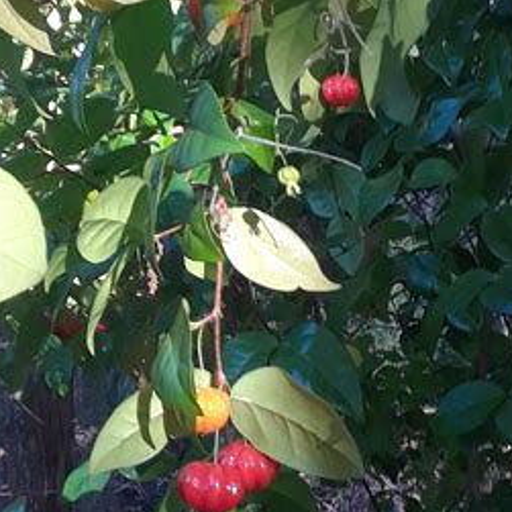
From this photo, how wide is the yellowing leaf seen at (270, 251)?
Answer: 2.4 centimeters
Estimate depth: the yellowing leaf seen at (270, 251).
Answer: 65.1 centimeters
